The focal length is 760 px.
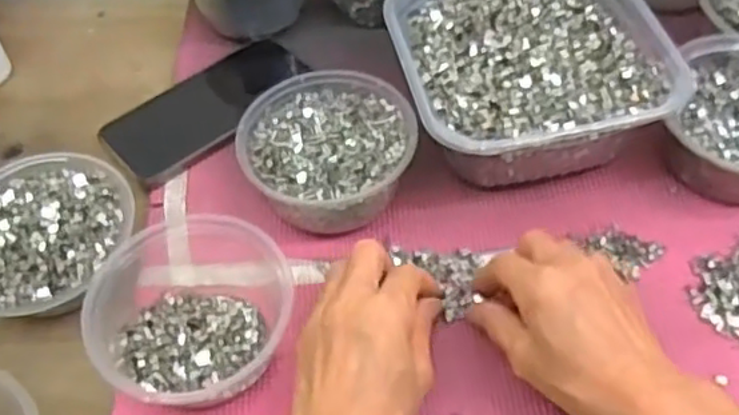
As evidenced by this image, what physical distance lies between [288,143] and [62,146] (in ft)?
0.67

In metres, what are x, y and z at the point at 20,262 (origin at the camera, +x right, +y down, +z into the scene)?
(-0.210, 0.033, 0.450)

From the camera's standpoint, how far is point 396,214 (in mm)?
519

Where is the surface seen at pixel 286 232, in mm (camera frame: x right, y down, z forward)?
(-57, 17, 511)

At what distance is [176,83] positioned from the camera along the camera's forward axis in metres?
0.62

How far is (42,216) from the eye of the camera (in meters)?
0.46

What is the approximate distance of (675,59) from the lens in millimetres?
488

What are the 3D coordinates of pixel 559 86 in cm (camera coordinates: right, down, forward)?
(12.2, -7.8, 49.3)

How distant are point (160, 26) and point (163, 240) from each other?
0.24 m

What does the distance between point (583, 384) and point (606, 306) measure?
0.138ft

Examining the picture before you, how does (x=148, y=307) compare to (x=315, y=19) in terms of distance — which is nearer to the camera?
(x=148, y=307)

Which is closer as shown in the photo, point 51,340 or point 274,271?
point 274,271

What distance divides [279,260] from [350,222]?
0.07 metres

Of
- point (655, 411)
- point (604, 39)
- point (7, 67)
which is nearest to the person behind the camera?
point (655, 411)

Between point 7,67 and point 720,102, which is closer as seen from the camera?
point 720,102

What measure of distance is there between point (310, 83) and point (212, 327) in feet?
0.59

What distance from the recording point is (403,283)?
1.349 feet

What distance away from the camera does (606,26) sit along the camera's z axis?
0.54 m

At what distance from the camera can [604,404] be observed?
364 mm

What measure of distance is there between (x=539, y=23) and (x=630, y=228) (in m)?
0.16

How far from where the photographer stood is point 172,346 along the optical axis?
0.44 meters

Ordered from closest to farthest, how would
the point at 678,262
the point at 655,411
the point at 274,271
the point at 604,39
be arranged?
the point at 655,411 < the point at 274,271 < the point at 678,262 < the point at 604,39

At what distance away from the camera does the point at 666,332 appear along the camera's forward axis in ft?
1.51
